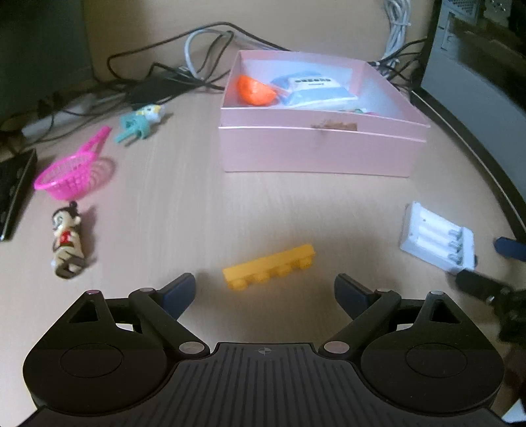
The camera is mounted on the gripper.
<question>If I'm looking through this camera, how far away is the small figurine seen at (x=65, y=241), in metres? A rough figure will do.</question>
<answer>In this image, the depth of the small figurine seen at (x=65, y=241) is roughly 0.15 metres.</answer>
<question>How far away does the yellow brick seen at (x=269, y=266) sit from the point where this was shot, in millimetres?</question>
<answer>In this image, the depth of the yellow brick seen at (x=269, y=266) is roughly 158 millimetres.</answer>
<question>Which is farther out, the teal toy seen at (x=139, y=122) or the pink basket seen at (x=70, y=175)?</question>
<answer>Of the pair the teal toy seen at (x=139, y=122) and the pink basket seen at (x=70, y=175), the one farther out is the teal toy.</answer>
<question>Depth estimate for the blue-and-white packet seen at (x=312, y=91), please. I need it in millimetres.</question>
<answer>The blue-and-white packet seen at (x=312, y=91) lies at roughly 254 millimetres from the camera.</answer>
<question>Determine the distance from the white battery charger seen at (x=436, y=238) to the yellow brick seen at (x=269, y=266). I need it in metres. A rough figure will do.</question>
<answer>In the real scene, the white battery charger seen at (x=436, y=238) and the yellow brick seen at (x=269, y=266) are separated by 0.15 metres, point to point.</answer>
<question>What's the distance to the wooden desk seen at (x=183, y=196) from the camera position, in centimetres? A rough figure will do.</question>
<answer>The wooden desk seen at (x=183, y=196) is at a depth of 21 centimetres.</answer>
